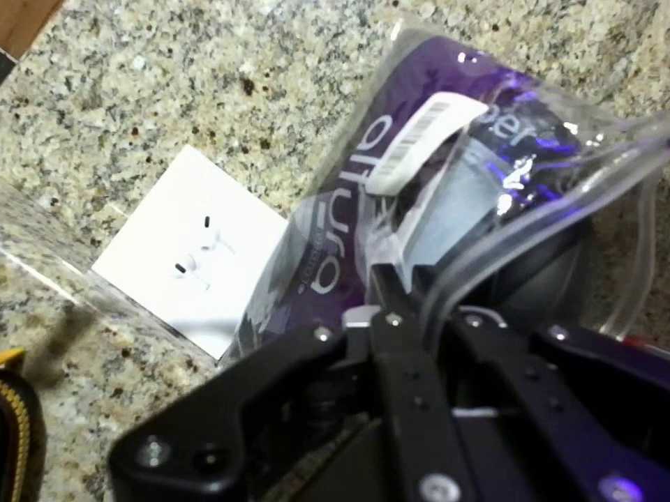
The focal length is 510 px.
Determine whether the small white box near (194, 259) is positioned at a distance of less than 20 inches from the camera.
yes
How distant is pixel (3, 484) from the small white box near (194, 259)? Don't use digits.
six inches
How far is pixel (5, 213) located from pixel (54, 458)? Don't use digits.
five inches
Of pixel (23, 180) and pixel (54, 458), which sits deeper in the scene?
pixel (23, 180)
